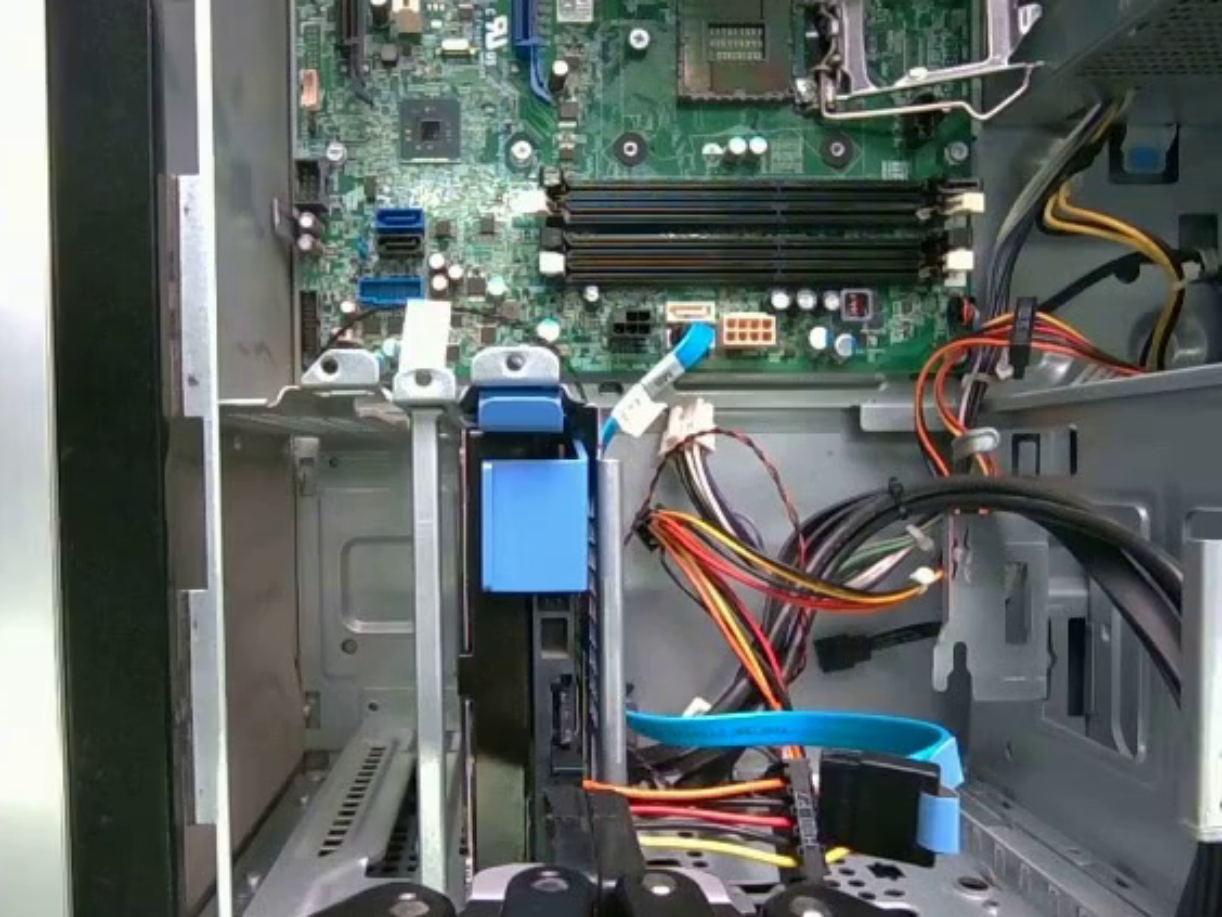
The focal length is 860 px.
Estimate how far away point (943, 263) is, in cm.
29.2
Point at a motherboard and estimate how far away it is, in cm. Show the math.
Position in the image: (583, 155)
Edge pixels: (295, 170), (973, 170)
Span in the image = 973 - 295 = 678 px
Real span ≈ 24.2 cm
Depth = focal length · real span / span in the image = 860 · 24.2 / 678 = 30.7 cm
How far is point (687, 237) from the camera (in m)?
0.301
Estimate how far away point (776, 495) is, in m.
0.322
